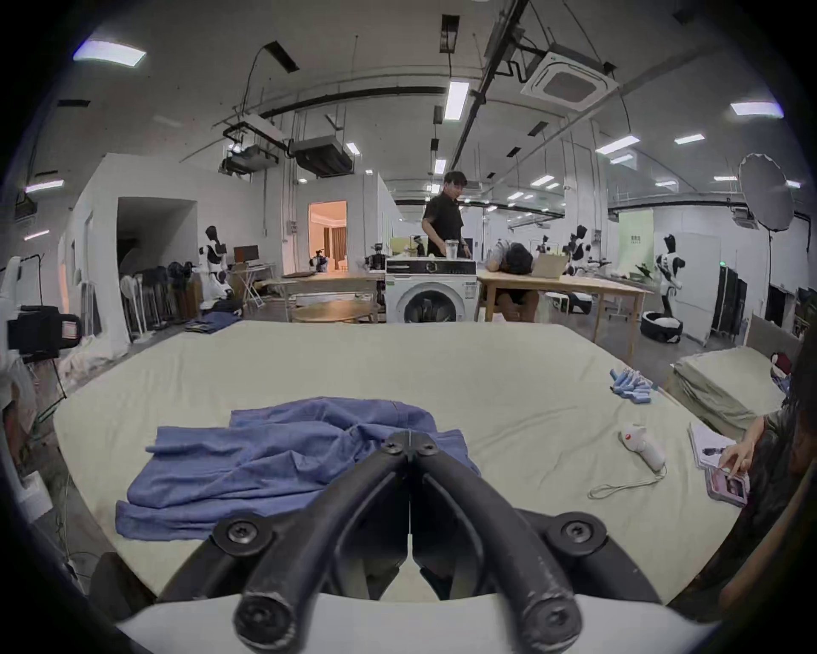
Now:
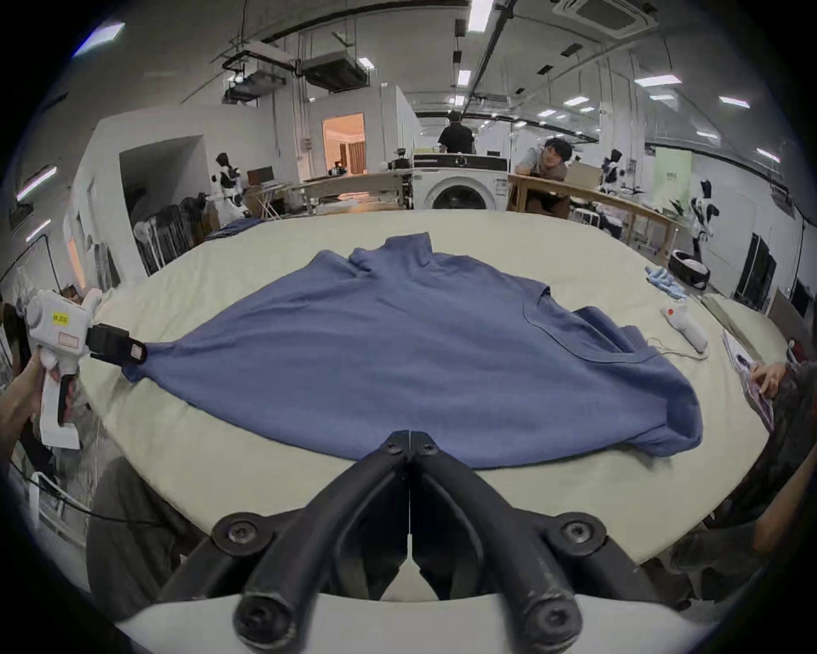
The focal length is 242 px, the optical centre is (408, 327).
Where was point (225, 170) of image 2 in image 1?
[212, 244]
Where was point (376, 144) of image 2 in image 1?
[357, 231]
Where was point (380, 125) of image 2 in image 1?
[361, 212]
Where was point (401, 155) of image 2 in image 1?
[378, 250]
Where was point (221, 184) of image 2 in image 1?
[208, 258]
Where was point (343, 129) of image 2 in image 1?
[327, 214]
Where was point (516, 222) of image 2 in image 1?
[482, 337]
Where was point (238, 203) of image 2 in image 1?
[221, 280]
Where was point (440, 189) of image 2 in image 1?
[412, 294]
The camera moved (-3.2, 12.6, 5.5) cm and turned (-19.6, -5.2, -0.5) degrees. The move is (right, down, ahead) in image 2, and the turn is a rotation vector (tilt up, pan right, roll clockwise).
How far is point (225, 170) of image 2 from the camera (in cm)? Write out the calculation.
In image 1: (212, 244)
Lens distortion: too large to triangulate
Estimated depth: about 240.6 cm
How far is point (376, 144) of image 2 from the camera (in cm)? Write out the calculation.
In image 1: (357, 231)
Lens distortion: too large to triangulate
Estimated depth: about 486.2 cm
